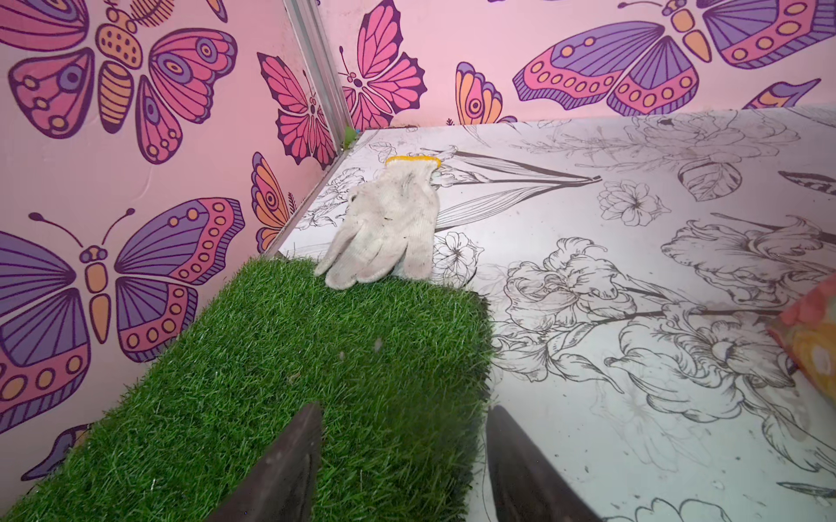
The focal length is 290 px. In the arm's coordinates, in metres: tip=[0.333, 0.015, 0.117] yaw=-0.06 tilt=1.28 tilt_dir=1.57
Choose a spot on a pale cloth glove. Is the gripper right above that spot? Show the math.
Pale cloth glove: at (384, 231)
Where the gripper would land: (437, 488)
Offset right in the picture ≈ -0.041 m
Offset up in the picture ≈ 0.216 m
Picture right, in the arm's axes = (cos(yaw), sin(yaw)) = (cos(-0.06), sin(-0.06)) = (0.998, -0.060)
Picture up, in the arm's axes = (-sin(yaw), cos(yaw)) = (0.060, 0.998)
Move = offset right · picture right + offset up · picture up = -0.041 · (0.998, -0.060) + 0.216 · (0.060, 0.998) = (-0.028, 0.218) m
Goal = tip + move = (0.333, 0.015) + (-0.028, 0.218) = (0.305, 0.233) m
Distance to move = √((-0.028)² + 0.218²) = 0.220 m
Lined up (within 0.02 m)? 0.220 ≥ 0.02, so no
